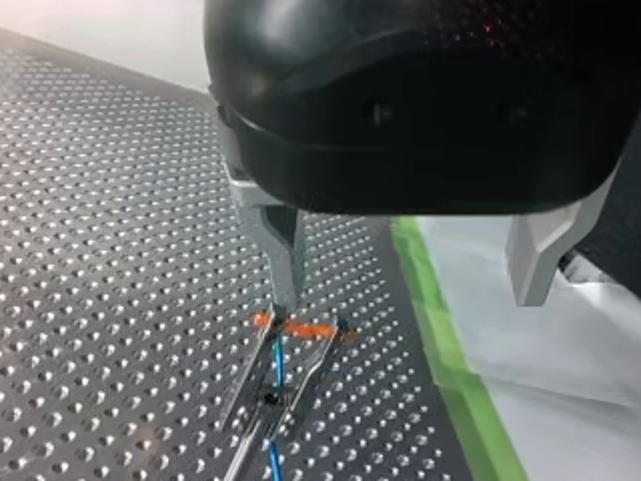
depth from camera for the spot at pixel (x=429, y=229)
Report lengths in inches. 29.3in.
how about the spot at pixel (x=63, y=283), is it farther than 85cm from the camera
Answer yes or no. No.
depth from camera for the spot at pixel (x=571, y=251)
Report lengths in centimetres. 89.8cm.
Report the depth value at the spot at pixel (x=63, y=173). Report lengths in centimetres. 54.8cm.
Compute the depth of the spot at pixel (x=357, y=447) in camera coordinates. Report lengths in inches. 15.9in.
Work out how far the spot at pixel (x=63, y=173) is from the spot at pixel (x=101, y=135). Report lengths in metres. 0.094m.
